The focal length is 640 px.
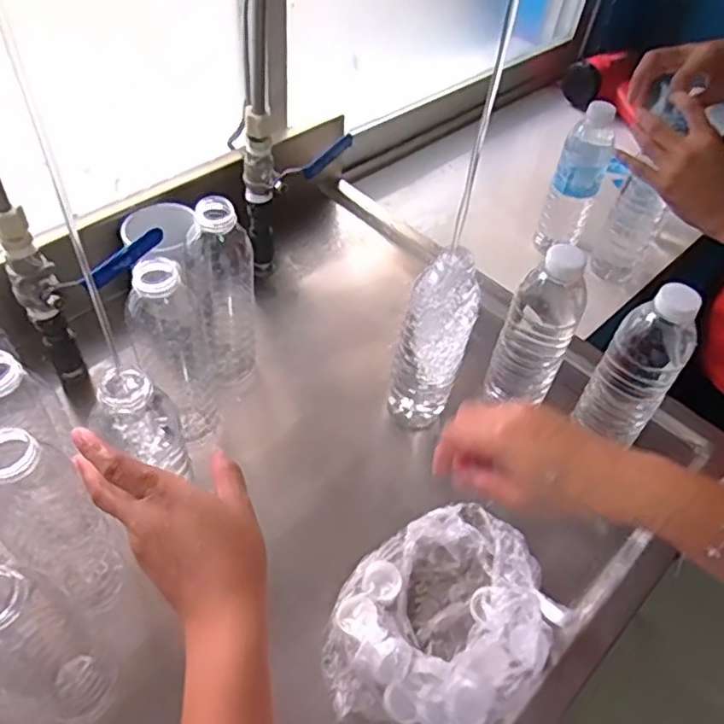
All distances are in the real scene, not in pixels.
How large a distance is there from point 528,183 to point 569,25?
302 mm

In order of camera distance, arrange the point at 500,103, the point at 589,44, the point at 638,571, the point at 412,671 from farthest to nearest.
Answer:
the point at 589,44 > the point at 500,103 > the point at 638,571 > the point at 412,671

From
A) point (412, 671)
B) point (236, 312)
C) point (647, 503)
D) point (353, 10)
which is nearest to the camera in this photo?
point (647, 503)

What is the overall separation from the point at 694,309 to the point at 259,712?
0.408 meters

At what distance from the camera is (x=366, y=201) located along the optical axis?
871 millimetres

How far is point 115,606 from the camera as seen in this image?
509 mm

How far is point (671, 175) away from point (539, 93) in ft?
1.916

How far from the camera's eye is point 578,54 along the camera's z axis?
4.040 ft

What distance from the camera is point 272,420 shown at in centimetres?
71.4

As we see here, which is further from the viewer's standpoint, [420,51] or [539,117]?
[539,117]

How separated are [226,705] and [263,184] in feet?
1.636

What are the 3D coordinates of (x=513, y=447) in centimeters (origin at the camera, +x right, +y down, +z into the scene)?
(9.6, 5.4, 40.3)

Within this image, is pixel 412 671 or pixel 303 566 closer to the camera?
pixel 412 671

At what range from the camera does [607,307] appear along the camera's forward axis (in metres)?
0.873

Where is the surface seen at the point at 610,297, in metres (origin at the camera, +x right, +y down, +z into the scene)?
(0.337, -0.088, 0.867)

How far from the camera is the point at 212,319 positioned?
0.614m

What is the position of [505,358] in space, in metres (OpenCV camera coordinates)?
(0.137, -0.004, 0.608)

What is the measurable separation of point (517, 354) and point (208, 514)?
13.18 inches

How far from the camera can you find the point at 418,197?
959 mm

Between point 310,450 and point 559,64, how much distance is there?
93.6 centimetres

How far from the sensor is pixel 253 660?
0.350m

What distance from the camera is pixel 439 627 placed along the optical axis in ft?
1.716

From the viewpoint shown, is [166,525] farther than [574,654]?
No
